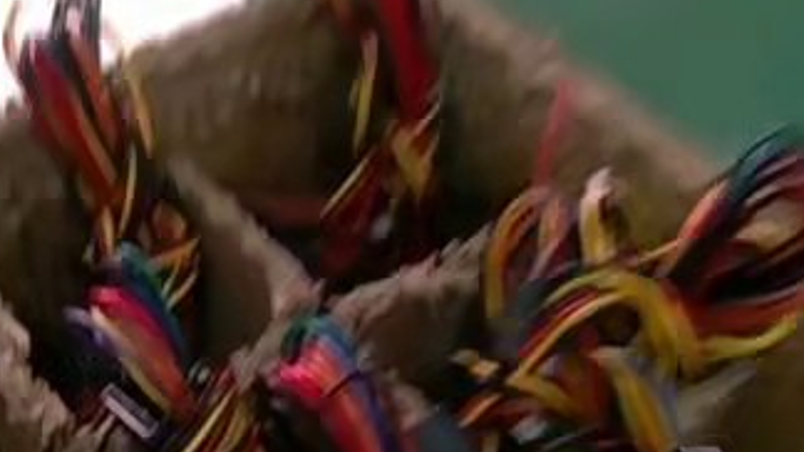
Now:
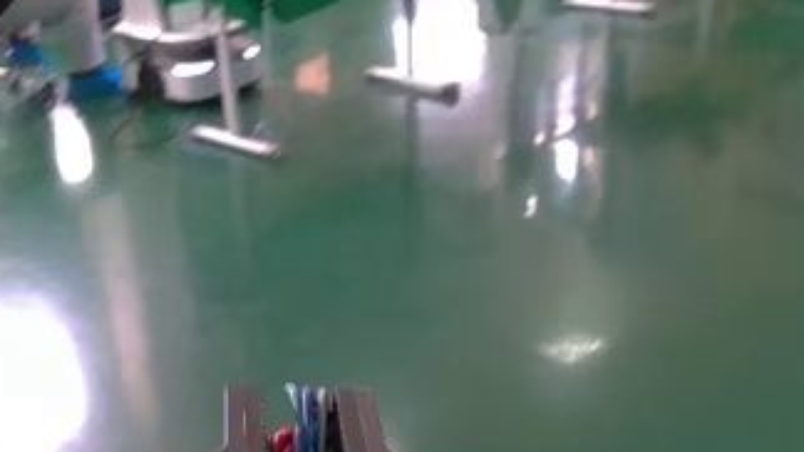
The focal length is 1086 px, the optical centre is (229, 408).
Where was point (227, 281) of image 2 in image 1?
out of view
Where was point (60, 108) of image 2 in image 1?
out of view
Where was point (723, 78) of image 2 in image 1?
out of view
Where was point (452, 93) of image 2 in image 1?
out of view
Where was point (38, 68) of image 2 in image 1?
out of view
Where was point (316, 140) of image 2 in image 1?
out of view
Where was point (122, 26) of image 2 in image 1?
out of view
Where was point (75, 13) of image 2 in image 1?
out of view
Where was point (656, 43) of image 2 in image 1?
out of view
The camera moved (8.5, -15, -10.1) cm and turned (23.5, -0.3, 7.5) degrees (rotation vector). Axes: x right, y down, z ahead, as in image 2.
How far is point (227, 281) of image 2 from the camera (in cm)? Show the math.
Same point in image 1: out of view, so can't triangulate
Depth by eye ≈ 308.5 cm
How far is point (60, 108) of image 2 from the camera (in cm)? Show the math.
Same point in image 1: out of view, so can't triangulate
Depth by eye ≈ 474.1 cm
